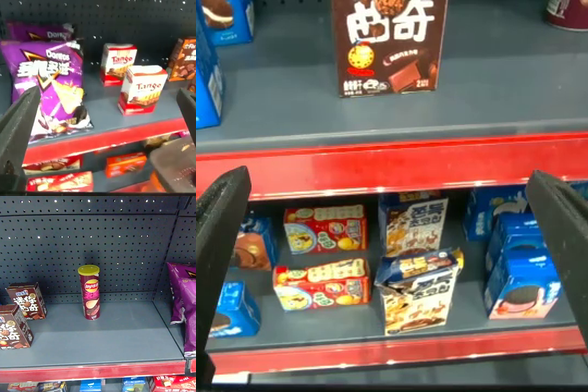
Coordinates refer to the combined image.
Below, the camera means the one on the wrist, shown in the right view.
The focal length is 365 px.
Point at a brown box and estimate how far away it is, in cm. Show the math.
Location: (388, 46)
Opposite edges: (335, 48), (441, 48)
Apparent size = 441 - 335 = 106 px
True size ~ 8.8 cm
Depth = focal length * true size / apparent size = 365 * 8.8 / 106 = 30.3 cm
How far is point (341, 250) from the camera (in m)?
0.717
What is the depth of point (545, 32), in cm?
41.6
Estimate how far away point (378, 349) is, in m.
0.608
